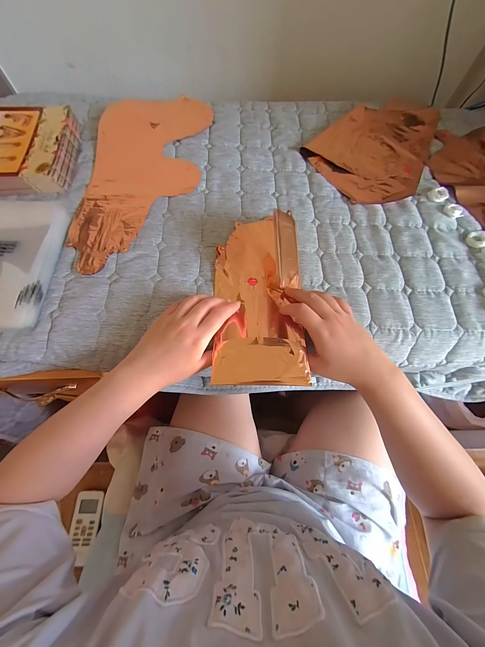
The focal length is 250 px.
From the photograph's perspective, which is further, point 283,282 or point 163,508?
point 163,508

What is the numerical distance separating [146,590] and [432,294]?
49.9cm

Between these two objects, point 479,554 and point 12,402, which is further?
point 12,402

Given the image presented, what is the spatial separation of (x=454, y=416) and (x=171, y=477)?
91.0 centimetres

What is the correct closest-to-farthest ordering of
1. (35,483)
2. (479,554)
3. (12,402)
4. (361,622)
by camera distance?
1. (361,622)
2. (479,554)
3. (35,483)
4. (12,402)

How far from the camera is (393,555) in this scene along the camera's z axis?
18.51 inches

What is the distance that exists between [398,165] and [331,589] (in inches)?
25.95

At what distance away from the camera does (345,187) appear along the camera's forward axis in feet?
1.546

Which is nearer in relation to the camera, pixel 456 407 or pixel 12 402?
pixel 12 402

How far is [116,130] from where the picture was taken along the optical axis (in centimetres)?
49.8

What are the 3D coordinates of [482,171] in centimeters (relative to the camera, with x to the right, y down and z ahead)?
(46.8, -29.7, 48.5)

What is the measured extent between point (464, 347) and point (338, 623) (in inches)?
14.64

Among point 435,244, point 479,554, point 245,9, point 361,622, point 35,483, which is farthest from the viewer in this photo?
point 245,9

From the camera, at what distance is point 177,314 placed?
320mm

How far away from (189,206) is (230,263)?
146 mm

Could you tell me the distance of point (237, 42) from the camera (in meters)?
0.627

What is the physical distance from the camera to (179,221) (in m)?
0.429

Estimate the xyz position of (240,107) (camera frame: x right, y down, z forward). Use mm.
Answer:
(-5, -478, 551)

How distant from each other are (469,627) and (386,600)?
0.059m

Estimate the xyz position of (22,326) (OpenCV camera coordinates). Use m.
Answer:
(-0.303, 0.004, 0.341)

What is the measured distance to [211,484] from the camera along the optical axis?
0.432 m

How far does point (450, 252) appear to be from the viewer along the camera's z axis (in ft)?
1.361

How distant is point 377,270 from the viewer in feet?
1.300
